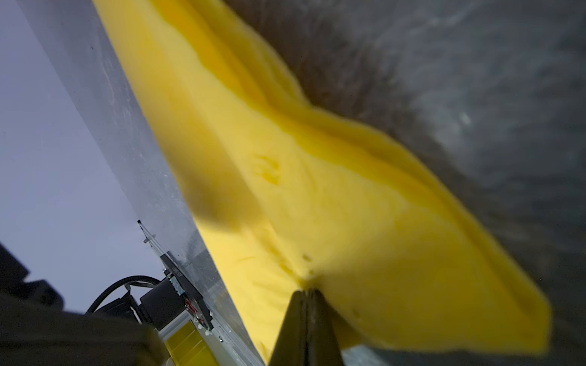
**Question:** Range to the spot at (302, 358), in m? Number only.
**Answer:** 0.067

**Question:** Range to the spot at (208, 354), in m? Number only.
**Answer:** 0.796

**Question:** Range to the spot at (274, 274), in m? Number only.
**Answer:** 0.095

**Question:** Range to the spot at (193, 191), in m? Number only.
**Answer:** 0.104

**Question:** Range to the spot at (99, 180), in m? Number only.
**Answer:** 0.635

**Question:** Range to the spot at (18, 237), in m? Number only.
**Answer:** 0.579

